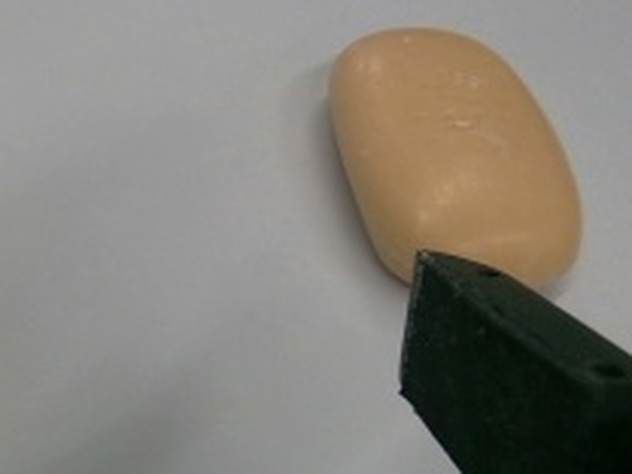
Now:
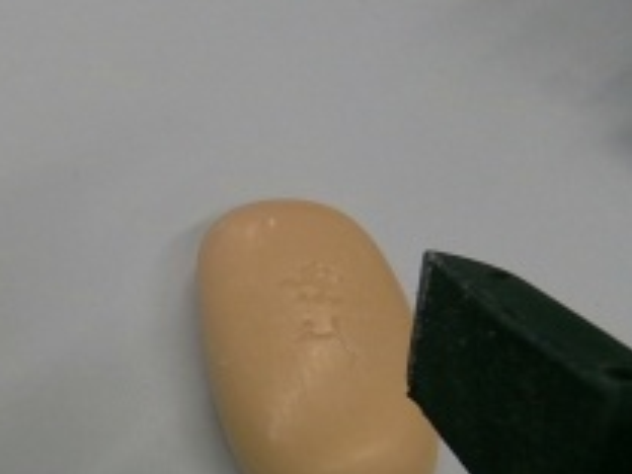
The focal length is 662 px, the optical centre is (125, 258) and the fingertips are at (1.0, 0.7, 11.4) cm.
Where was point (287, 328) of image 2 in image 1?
[430, 120]
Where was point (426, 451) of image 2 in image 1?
[571, 240]
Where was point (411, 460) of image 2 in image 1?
[553, 247]
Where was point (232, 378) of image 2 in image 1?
[374, 165]
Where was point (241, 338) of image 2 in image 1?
[383, 132]
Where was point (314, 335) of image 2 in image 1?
[457, 127]
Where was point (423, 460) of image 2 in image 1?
[567, 247]
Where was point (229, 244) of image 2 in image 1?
[364, 59]
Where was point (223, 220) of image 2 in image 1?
[354, 45]
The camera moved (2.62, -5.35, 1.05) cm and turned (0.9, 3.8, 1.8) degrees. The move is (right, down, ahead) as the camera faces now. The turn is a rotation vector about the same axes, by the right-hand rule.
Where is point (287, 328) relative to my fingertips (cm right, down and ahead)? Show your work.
Same point in image 1: (430, 120)
Lens distortion: small
Without the rotation = (430, 120) rotated by (-0.9, -3.8, -1.8) degrees = (373, 126)
Disparity in y = 126 - 328 = -202 px
Pixels from centre = 126 - 258 = -132 px
Depth = (focal length · move down - pixels from centre · move ahead) / disparity = (662 · (-5.35) - (-132) · 1.05) / (-202) = (-3541.7 - (-138.6)) / (-202) = -3403.1 / (-202) = 16.8 cm
Right of the camera = (x - centre x) · depth / focal length = (287 - 125) · 16.8 / 662 = 4.1 cm
Down from the camera = (y - centre y) · depth / focal length = (328 - 258) · 16.8 / 662 = 1.8 cm
From the fingertips = (right, down, depth) - fingertips = (4.1, 1.8, 16.8) - (1.0, 0.7, 11.4) = (3.1, 1.1, 5.4) cm
Would the fingertips close on that exact spot? no
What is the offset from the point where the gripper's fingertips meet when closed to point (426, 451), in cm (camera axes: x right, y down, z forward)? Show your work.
Same point in image 1: (571, 240)
Lens distortion: small
Without the rotation = (571, 240) rotated by (-0.9, -3.8, -1.8) degrees = (509, 238)
Disparity in y = 238 - 451 = -213 px
Pixels from centre = 238 - 258 = -20 px
Depth = (focal length · move down - pixels from centre · move ahead) / disparity = (662 · (-5.35) - (-20) · 1.05) / (-213) = (-3541.7 - (-21)) / (-213) = -3520.7 / (-213) = 16.5 cm
Right of the camera = (x - centre x) · depth / focal length = (426 - 125) · 16.5 / 662 = 7.5 cm
Down from the camera = (y - centre y) · depth / focal length = (451 - 258) · 16.5 / 662 = 4.8 cm
From the fingertips = (right, down, depth) - fingertips = (7.5, 4.8, 16.5) - (1.0, 0.7, 11.4) = (6.5, 4.1, 5.1) cm
Would the fingertips close on that exact spot? no
